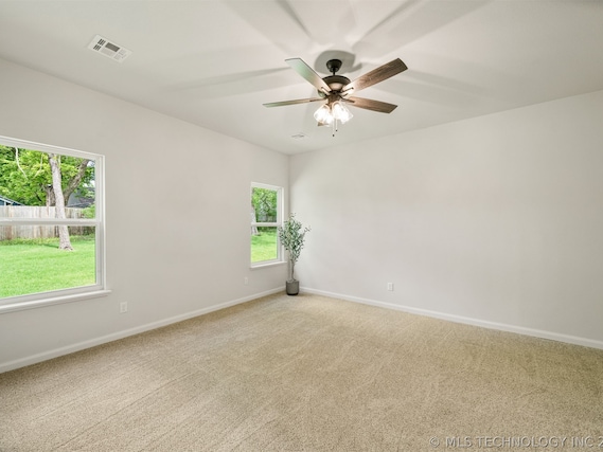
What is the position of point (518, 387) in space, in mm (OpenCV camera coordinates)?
(1745, 1306, 2274)

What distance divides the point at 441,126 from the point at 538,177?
132 cm

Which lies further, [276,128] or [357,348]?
[276,128]

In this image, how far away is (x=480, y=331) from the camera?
11.4 ft

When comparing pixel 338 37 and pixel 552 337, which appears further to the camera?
pixel 552 337

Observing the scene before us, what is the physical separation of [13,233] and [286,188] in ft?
12.9

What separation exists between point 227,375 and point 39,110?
118 inches

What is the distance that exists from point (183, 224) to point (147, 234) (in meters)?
0.49

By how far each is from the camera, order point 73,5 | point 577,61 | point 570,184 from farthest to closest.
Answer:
1. point 570,184
2. point 577,61
3. point 73,5

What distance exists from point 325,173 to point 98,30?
3.67 m

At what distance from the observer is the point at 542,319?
3.30 meters

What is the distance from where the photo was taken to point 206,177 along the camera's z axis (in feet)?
13.2

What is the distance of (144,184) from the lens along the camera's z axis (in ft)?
10.9

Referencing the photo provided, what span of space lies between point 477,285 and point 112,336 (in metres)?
4.48

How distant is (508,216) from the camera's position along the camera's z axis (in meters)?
3.51

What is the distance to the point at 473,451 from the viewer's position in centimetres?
165

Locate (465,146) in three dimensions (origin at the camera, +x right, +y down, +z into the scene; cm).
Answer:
(220, -107, 377)

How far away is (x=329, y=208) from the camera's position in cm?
503

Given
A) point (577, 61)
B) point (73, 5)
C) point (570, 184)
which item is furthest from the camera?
point (570, 184)

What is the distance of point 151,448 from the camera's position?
5.25 feet

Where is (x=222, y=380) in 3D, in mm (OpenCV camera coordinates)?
(-675, 1305, 2315)

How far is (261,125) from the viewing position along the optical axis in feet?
12.7

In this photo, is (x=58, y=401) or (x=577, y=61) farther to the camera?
(x=577, y=61)
